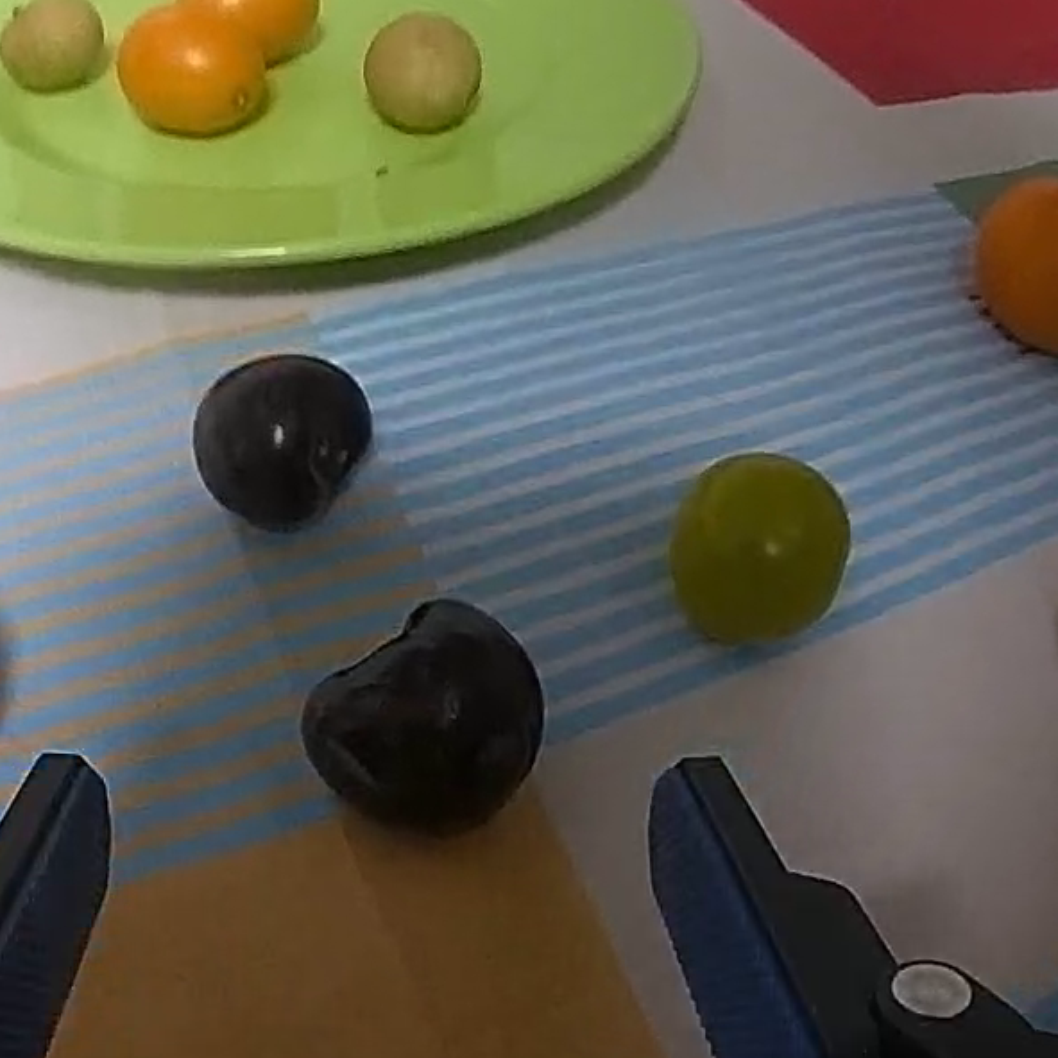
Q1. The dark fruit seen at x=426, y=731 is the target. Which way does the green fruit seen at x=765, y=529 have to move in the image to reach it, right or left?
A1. left

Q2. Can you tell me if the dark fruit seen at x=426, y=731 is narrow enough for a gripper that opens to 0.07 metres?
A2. Yes

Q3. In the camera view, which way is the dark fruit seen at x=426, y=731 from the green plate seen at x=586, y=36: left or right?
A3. left

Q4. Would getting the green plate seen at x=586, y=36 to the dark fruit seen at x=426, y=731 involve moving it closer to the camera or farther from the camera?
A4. closer

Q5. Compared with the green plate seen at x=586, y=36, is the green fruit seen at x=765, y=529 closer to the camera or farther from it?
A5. closer

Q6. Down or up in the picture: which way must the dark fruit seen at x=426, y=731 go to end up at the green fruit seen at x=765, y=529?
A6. up

